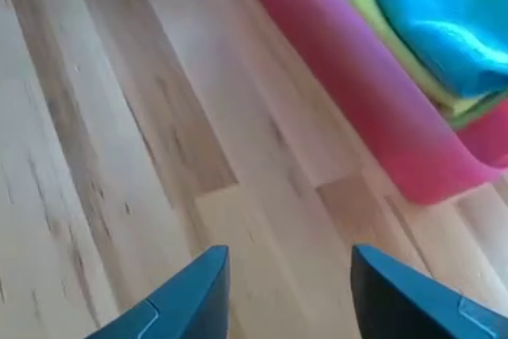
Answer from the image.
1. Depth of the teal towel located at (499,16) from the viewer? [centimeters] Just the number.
28.5
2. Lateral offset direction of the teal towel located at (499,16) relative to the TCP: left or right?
right
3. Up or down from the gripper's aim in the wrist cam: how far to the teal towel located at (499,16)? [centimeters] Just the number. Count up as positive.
+6.6
